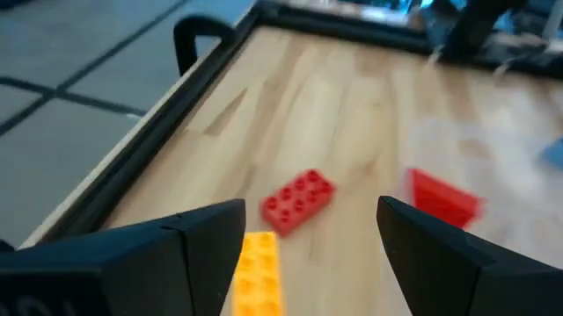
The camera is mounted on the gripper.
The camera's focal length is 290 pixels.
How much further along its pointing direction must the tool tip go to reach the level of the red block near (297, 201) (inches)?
It's 4.7 inches.

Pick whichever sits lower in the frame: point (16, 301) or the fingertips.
Point (16, 301) is lower in the frame.

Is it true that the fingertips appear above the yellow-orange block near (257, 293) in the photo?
Yes.

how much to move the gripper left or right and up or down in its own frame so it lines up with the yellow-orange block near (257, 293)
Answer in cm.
It's 2.8 centimeters left and 9.2 centimeters down in the gripper's frame.

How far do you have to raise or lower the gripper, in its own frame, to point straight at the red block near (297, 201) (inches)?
In the end effector's frame, the vertical correction needed to align with the red block near (297, 201) is 2.4 inches down.

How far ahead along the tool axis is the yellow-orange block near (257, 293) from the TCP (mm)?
50 millimeters.

